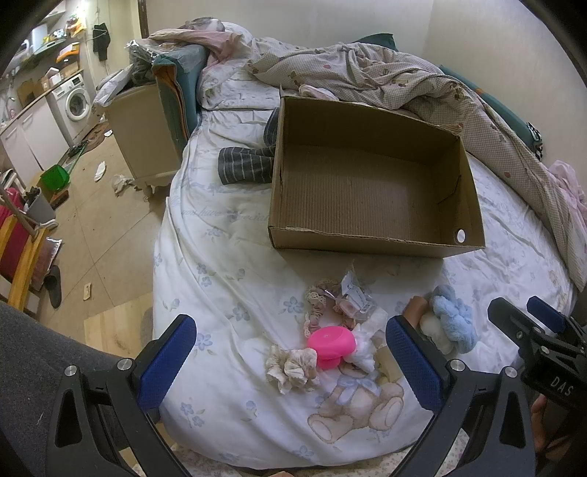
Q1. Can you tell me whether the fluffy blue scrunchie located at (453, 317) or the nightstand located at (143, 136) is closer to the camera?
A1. fluffy blue scrunchie

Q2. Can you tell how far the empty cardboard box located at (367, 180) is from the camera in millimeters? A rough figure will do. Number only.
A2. 335

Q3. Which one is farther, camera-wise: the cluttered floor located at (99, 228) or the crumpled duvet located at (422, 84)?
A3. cluttered floor

